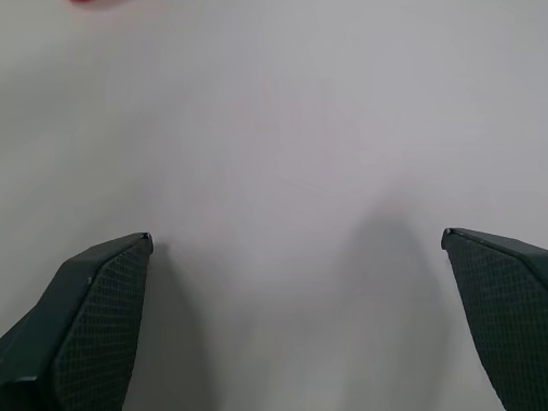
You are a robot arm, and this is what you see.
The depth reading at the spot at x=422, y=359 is 9.6 centimeters.
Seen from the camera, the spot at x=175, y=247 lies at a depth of 10.3 centimeters.
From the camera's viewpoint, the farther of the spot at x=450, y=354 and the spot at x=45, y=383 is the spot at x=450, y=354.
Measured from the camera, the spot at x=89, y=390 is 6.2 centimeters away.
